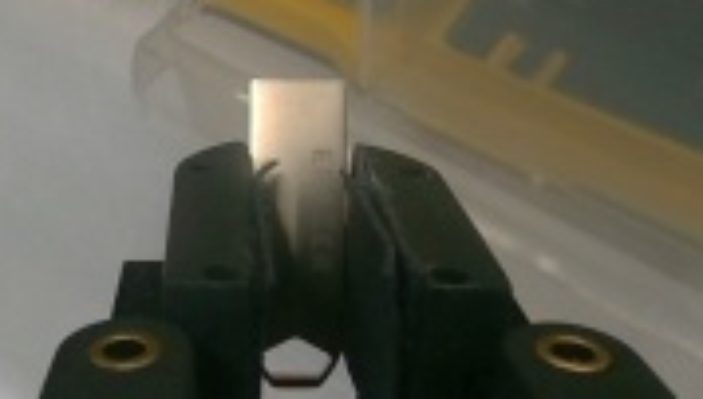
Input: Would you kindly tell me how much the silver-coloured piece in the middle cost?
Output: I'm sorry, but I can't tell its cost from the photo.
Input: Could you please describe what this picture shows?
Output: A black gripper holds a shiny, rectangular metallic piece upright, with a pale surface and blurry yellow, clear and grey shapes behind it.
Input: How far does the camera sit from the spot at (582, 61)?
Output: Roughly 20.4 cm
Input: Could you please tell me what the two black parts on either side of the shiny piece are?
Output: Gripper jaws
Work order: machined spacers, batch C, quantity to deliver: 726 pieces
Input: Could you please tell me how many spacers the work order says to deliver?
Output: The work order says to deliver 726 pieces.
